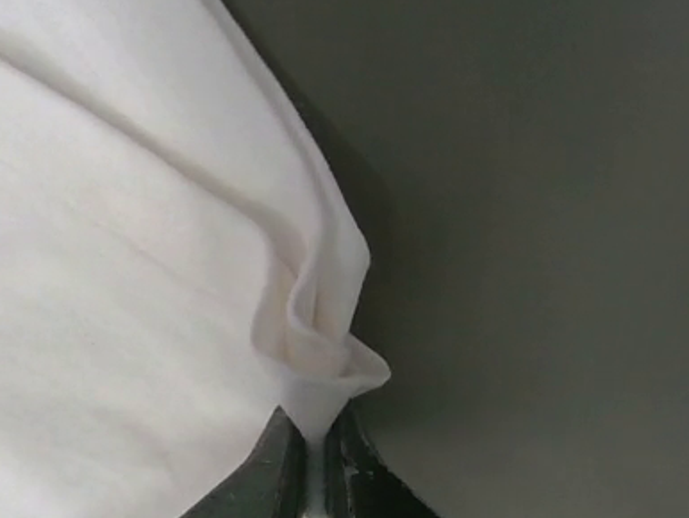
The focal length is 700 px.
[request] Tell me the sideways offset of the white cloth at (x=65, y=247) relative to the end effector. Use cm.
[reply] 5.0 to the left
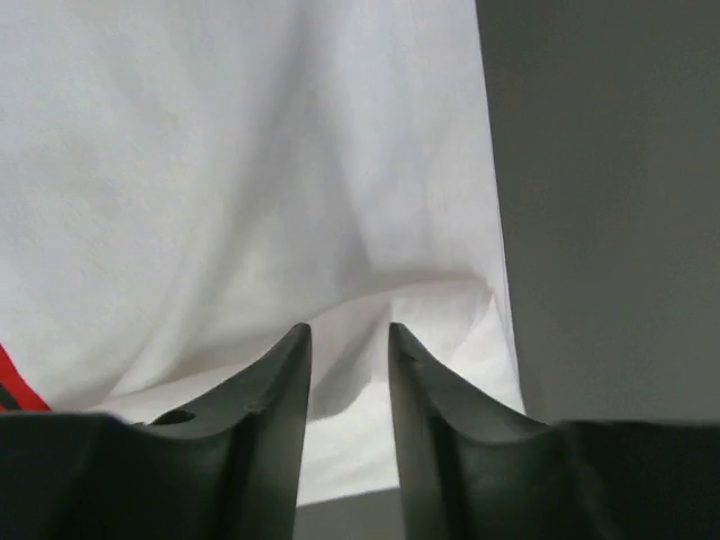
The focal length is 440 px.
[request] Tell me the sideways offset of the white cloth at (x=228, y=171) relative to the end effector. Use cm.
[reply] 4.1 to the left
